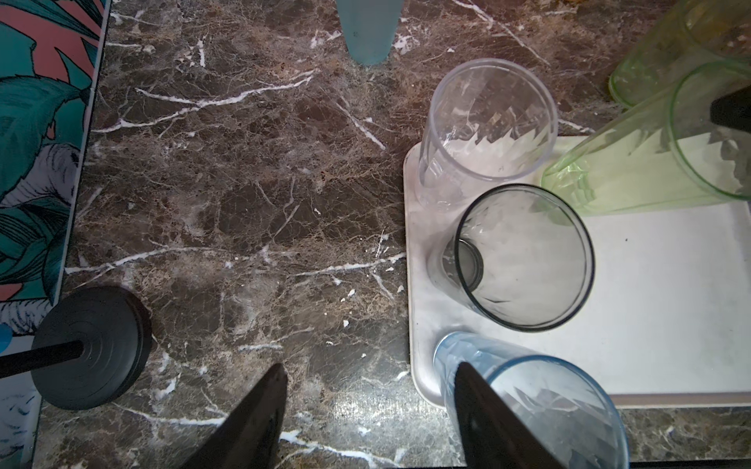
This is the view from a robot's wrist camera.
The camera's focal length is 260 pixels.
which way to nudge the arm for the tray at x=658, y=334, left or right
right
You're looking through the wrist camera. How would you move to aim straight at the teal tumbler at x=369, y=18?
0.001 m right and 0.147 m up
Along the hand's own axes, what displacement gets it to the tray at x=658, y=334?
0.307 m right, 0.133 m down and 0.138 m forward
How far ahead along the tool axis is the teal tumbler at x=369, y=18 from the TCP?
0.279 m
